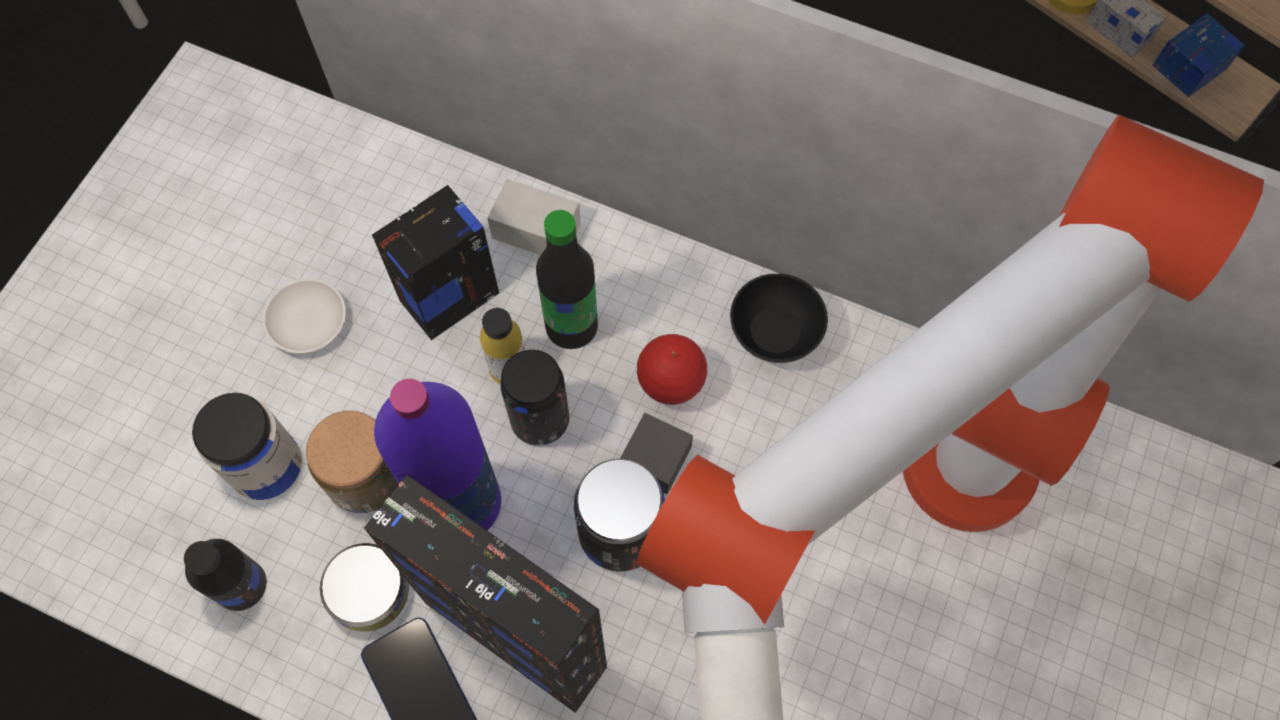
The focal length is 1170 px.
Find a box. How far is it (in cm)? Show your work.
Location: (526, 215)
Endpoints: (524, 249), (543, 191)
Size in pixels = √((543 − 524)² + (249 − 191)²) = 61 px
True size ≈ 7.0 cm
Distance = focal length × true size ÷ size in pixels = 1170 × 7.0 ÷ 61 = 134.3 cm
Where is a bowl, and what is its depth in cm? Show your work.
Location: (304, 316)
Endpoints: (263, 316), (344, 316)
Size in pixels = 344 − 263 = 81 px
True size ≈ 8.9 cm
Distance = focal length × true size ÷ size in pixels = 1170 × 8.9 ÷ 81 = 128.6 cm
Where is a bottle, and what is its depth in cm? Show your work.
Location: (224, 574)
Endpoints: (209, 597), (238, 549)
Size in pixels = √((238 − 209)² + (597 − 549)²) = 56 px
True size ≈ 5.1 cm
Distance = focal length × true size ÷ size in pixels = 1170 × 5.1 ÷ 56 = 106.6 cm
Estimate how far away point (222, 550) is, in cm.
111.8
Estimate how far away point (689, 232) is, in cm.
180.8
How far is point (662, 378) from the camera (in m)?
1.232
